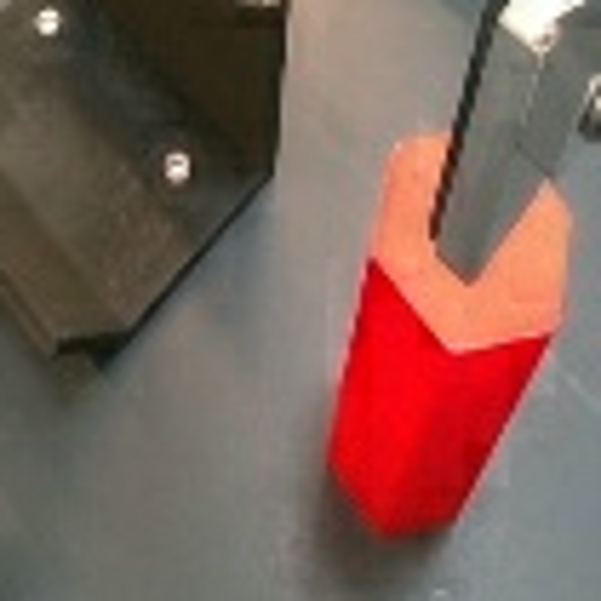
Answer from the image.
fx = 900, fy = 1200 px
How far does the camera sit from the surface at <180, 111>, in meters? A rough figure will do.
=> Depth: 0.34 m.
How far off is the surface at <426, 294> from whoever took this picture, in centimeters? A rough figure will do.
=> Depth: 21 cm.
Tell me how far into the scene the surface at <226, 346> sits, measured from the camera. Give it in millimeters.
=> Approximately 316 mm.
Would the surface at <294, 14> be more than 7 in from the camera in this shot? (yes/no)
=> yes
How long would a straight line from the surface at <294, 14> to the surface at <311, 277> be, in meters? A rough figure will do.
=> Approximately 0.10 m.
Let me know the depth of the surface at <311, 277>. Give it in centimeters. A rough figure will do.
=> Roughly 33 cm.
